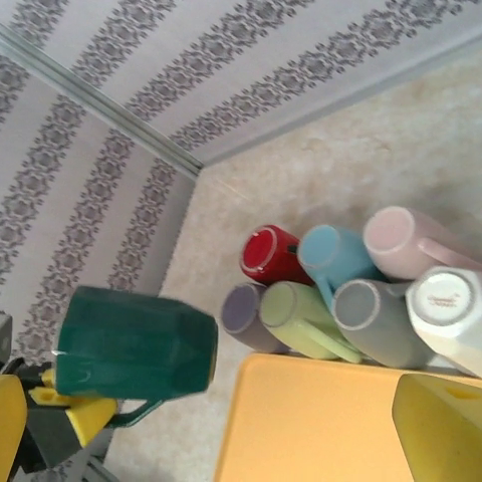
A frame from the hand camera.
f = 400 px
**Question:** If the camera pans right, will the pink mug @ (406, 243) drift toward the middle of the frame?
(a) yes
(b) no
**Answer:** (a)

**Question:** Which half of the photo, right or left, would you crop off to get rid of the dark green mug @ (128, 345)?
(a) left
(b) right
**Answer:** (a)

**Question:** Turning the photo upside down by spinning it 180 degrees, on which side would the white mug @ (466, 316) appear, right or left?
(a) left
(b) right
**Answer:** (a)

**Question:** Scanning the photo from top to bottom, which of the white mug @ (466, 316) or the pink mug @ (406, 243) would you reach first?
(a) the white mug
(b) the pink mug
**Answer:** (b)

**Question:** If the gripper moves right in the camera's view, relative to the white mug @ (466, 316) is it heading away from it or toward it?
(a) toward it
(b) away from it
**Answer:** (a)

